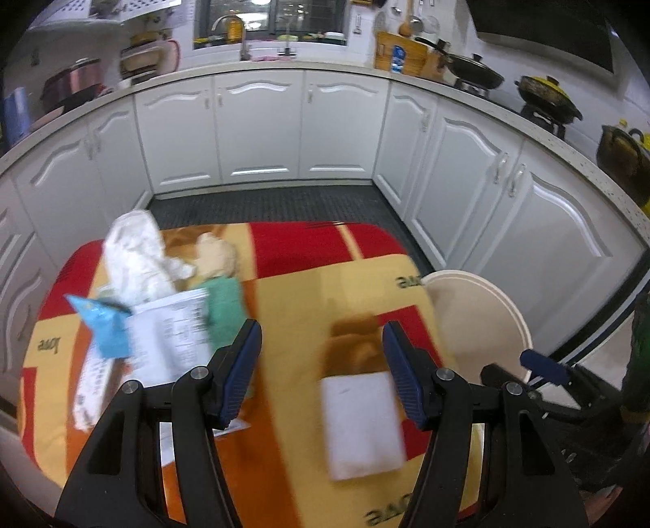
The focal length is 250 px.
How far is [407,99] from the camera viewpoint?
95.9 centimetres

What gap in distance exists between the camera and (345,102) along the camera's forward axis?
44.24 inches

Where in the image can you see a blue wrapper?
[103,329]

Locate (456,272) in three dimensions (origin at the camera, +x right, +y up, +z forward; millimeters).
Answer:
(255, -12, 424)

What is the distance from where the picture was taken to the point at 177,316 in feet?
0.54

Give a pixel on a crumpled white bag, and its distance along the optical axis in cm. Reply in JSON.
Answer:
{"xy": [135, 260], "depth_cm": 20.2}

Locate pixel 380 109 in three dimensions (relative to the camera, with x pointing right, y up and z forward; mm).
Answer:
(330, 875, 1174)

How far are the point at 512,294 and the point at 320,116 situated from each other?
1.20 m

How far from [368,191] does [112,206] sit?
55.88 inches

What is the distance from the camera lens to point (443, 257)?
3.055ft

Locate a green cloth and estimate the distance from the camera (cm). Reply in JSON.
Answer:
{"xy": [226, 310], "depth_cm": 21.0}

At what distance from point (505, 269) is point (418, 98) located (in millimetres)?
816

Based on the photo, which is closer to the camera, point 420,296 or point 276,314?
point 276,314

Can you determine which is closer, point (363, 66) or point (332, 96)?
point (332, 96)

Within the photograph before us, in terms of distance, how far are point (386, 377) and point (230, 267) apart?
7.74 inches

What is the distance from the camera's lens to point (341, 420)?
16.2 cm

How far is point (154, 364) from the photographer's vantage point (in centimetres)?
13.5

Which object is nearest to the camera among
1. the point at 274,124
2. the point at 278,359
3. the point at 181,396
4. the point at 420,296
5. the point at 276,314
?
the point at 181,396

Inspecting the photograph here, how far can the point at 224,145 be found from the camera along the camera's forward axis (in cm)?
117.1

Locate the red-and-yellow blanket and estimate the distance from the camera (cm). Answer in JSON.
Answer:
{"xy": [293, 293], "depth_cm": 27.9}

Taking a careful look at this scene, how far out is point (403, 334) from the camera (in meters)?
0.10
